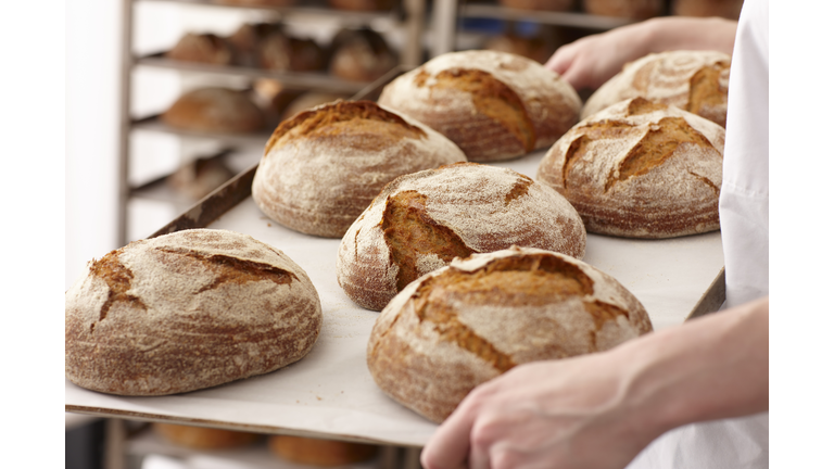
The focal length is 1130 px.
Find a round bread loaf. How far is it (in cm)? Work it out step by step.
Position in the image: (493, 324)
Endpoints: (367, 358), (628, 291)
Size in the image = sqrt((628 - 367)**2 + (358 - 291)**2) = 269 px
Physical size ~ 21.0 cm
Depth = focal length * physical size / size in the image = 1130 * 21.0 / 269 = 88.2 cm
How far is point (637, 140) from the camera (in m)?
1.22
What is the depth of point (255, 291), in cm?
95.4
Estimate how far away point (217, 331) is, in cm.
92.7
